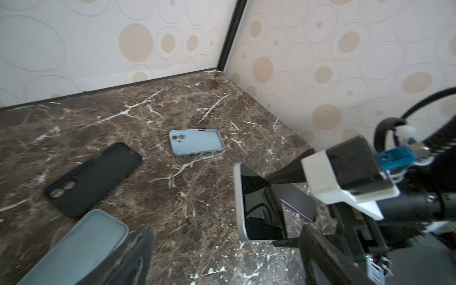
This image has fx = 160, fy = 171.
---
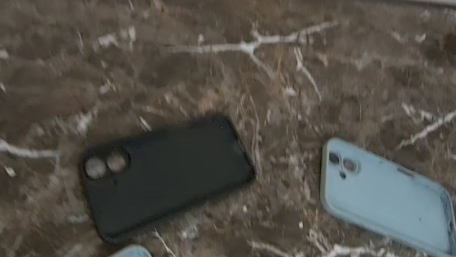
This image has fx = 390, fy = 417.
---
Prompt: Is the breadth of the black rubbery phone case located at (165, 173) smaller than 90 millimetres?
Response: yes

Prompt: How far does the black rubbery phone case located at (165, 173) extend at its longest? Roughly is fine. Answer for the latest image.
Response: Around 151 millimetres, longest side.

